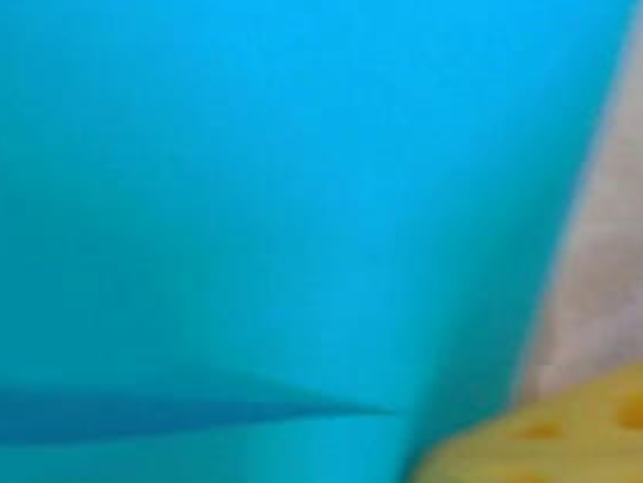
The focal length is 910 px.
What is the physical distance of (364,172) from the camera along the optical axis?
9.0 centimetres

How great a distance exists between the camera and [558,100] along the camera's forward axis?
10.8 cm

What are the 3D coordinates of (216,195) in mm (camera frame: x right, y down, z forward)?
(-9, -4, 79)

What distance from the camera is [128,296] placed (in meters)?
0.076

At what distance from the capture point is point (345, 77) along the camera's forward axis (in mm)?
86

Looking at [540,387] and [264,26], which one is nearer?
[264,26]

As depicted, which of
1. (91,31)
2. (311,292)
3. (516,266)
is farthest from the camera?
(516,266)

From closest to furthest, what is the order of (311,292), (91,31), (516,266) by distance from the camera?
(91,31) → (311,292) → (516,266)

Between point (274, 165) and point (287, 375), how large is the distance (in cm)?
2.1

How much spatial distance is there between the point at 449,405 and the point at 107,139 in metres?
0.056

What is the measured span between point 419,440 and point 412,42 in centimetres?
4.5

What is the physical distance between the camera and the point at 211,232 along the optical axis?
80 mm

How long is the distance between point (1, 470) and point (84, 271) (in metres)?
0.018

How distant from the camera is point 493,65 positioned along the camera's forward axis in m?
0.099

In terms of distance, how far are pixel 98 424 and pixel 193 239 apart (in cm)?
1.8

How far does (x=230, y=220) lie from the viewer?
0.081 meters

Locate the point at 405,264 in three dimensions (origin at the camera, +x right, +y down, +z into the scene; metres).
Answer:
(0.009, 0.003, 0.097)

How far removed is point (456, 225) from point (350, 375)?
0.020 metres

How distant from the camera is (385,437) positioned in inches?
4.00

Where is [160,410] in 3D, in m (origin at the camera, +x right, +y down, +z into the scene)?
(-0.014, 0.015, 0.080)

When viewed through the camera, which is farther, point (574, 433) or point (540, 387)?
point (540, 387)

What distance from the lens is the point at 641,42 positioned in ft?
0.383

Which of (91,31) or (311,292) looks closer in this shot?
(91,31)
